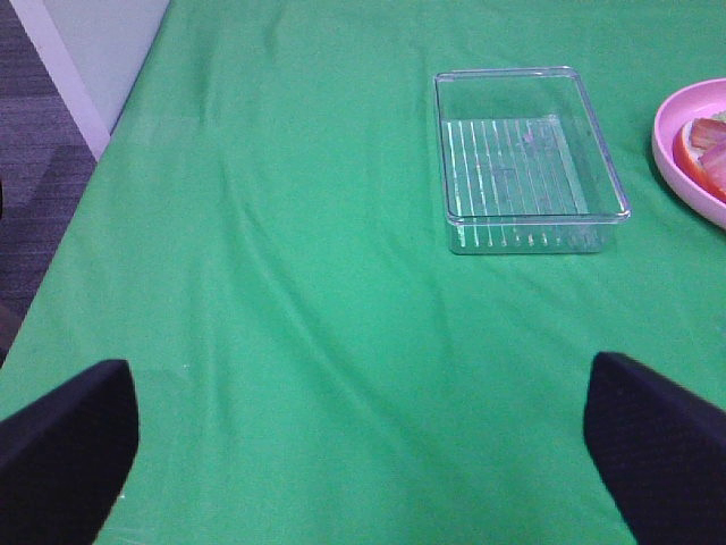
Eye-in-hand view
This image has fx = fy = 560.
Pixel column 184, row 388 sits 387 mm from the camera.
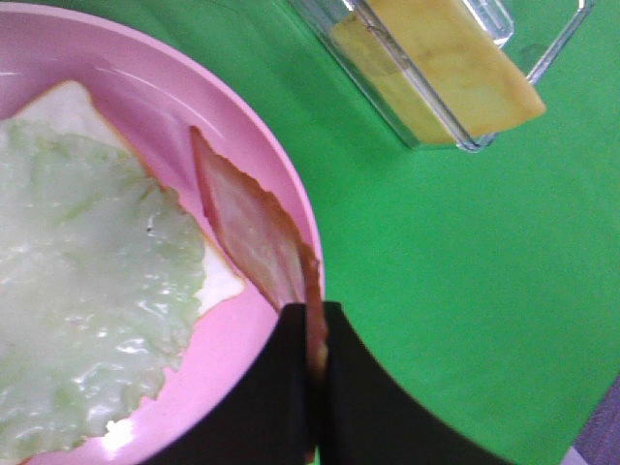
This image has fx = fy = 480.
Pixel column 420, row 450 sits 61 mm from the camera.
